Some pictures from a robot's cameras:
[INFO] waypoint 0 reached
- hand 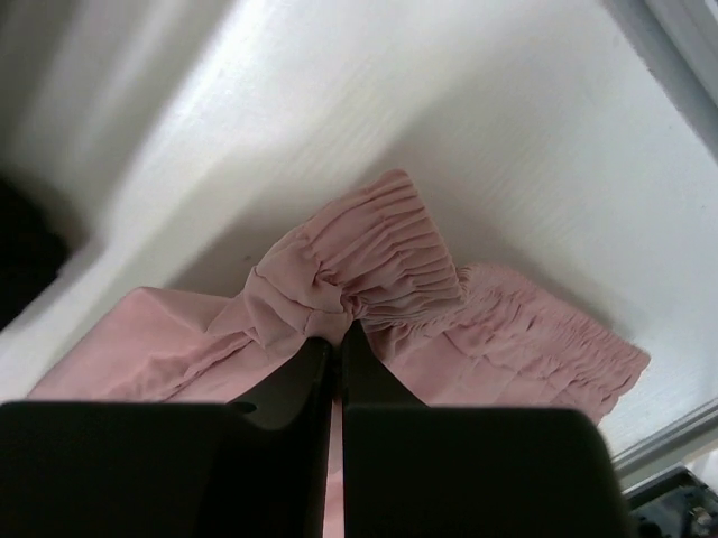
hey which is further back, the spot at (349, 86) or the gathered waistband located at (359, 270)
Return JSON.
{"answer": "spot at (349, 86)"}
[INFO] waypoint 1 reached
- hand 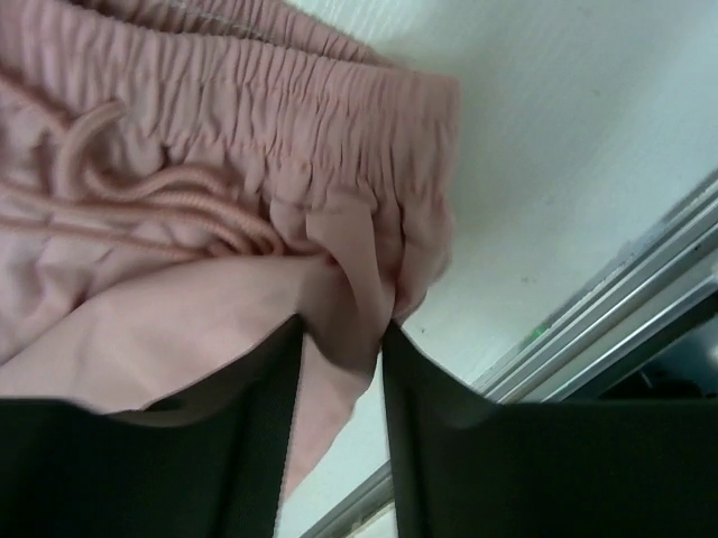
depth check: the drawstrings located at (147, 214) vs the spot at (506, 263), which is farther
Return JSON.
{"answer": "spot at (506, 263)"}
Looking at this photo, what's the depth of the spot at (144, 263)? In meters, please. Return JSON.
{"answer_m": 0.161}
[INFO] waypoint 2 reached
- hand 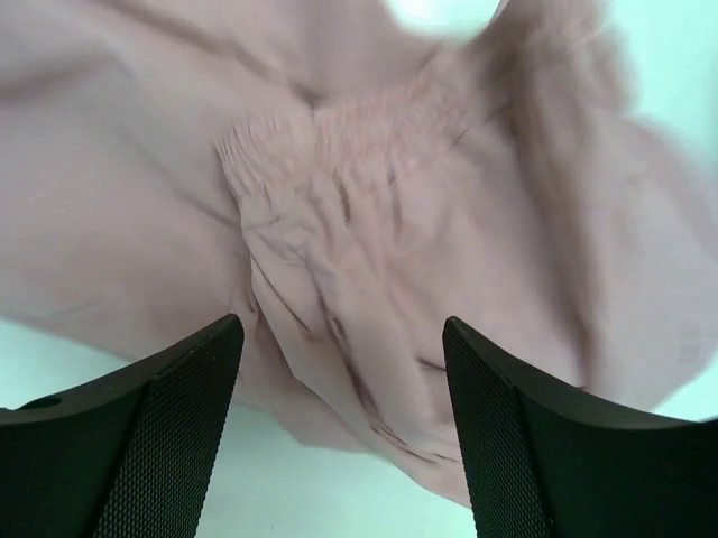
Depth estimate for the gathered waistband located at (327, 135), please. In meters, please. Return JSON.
{"answer_m": 0.250}
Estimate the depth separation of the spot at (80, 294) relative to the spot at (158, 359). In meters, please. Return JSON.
{"answer_m": 0.137}
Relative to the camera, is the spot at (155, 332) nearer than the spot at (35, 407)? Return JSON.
{"answer": false}
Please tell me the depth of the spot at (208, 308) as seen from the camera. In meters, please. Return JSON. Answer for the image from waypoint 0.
{"answer_m": 0.183}
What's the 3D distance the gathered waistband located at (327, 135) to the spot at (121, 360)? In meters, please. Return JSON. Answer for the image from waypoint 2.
{"answer_m": 0.173}
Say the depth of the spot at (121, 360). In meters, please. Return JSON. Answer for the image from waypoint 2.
{"answer_m": 0.247}
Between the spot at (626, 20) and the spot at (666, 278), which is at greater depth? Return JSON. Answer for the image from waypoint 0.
{"answer": "spot at (666, 278)"}
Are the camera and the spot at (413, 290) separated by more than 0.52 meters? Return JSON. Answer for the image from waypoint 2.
{"answer": false}
